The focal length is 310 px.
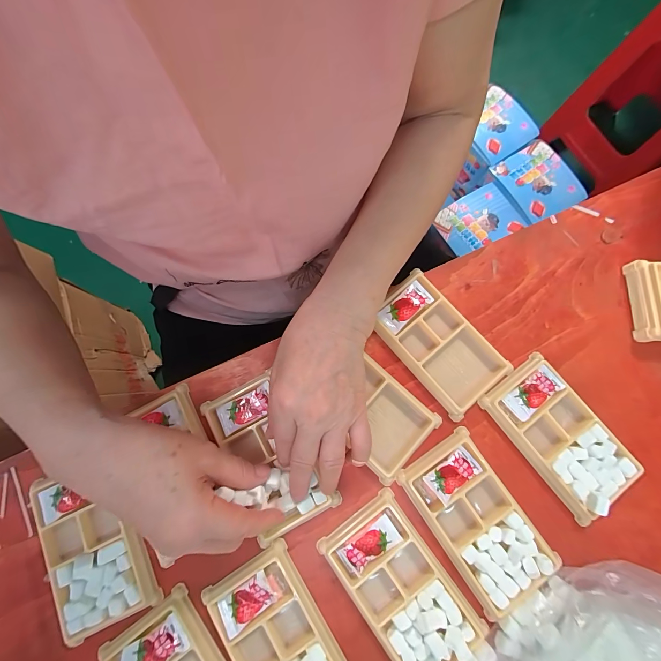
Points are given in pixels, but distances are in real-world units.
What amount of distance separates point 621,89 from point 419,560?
1.64m

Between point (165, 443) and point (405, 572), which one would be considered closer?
point (165, 443)

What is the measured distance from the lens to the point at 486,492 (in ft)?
0.93

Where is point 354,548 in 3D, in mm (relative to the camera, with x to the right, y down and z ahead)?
(21, 185, 262)

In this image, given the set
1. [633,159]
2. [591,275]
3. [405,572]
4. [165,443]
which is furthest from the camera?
[633,159]

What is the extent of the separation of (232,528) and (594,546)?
1.030 feet

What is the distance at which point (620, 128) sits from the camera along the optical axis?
1101 millimetres

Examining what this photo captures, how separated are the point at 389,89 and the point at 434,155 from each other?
0.09 metres

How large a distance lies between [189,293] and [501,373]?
0.34m

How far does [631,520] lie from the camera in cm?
27.8

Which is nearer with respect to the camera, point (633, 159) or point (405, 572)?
point (405, 572)

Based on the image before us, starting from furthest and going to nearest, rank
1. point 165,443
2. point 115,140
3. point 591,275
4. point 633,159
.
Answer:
point 633,159 → point 591,275 → point 165,443 → point 115,140

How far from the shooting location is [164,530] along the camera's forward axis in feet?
0.63

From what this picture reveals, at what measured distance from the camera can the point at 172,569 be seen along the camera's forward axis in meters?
0.27

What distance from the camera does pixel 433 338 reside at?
0.31m

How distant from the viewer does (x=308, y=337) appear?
23.9 cm

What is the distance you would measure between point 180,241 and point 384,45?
19.1 cm

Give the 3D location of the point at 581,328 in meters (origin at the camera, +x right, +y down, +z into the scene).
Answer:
(0.258, -0.002, 0.316)

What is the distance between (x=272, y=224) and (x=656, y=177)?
44.4 centimetres

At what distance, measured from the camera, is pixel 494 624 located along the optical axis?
260 millimetres

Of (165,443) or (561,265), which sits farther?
(561,265)

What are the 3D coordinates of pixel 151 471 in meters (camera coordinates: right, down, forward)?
(-0.112, 0.088, 0.193)

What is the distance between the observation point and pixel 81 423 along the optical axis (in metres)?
0.19
